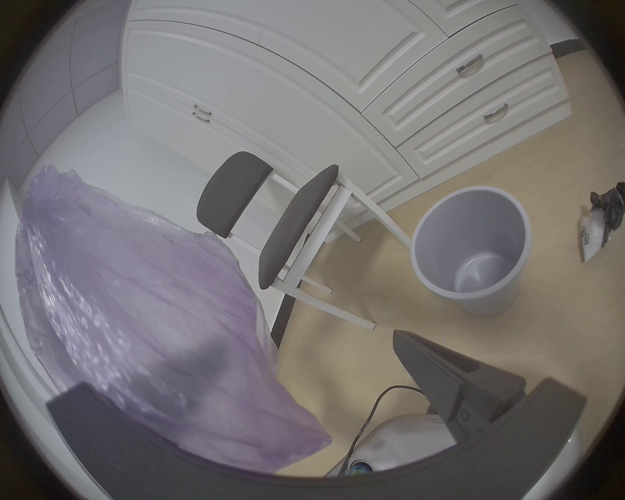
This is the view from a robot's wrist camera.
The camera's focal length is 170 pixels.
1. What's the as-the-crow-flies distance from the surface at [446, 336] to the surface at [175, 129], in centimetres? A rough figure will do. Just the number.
150
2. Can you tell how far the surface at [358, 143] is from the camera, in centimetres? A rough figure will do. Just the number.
58
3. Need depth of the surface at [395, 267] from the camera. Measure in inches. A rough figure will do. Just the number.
25
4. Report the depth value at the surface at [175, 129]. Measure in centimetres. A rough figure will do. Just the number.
66
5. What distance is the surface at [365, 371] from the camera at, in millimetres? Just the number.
488
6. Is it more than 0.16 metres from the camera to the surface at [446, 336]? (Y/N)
Y.
